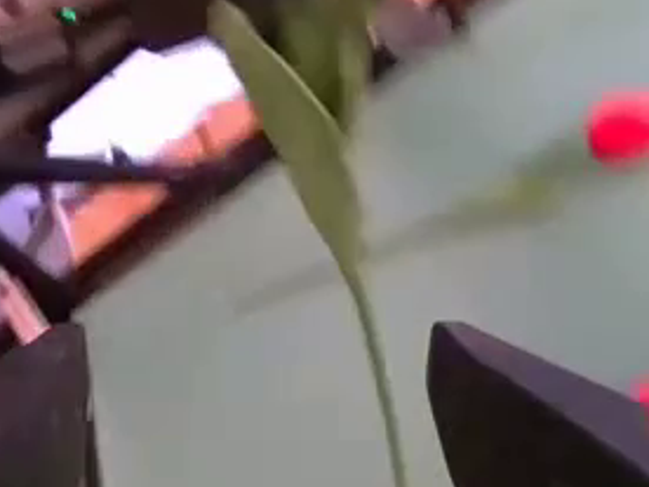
How far away does point (149, 43) sit from the point where this was shot? Use mm. Roughly is fine. Write numbers in words. Two hundred nine millimetres.
How much farther away does point (219, 278) sit than point (27, 412)? Use mm. Roughly is fine. Write numbers in words. Five hundred eighty millimetres.
How far does point (320, 382) lie from the point of view of this shot? Use mm. Roughly is fine. Write numbers in words. Five hundred forty millimetres.
What distance separates point (516, 241) from the camera? Use mm. Roughly is fine. Write numbers in words. Five hundred thirty millimetres.
distance from camera to point (600, 245)? Use mm. Roughly is fine. Write numbers in words. Four hundred ninety-seven millimetres.
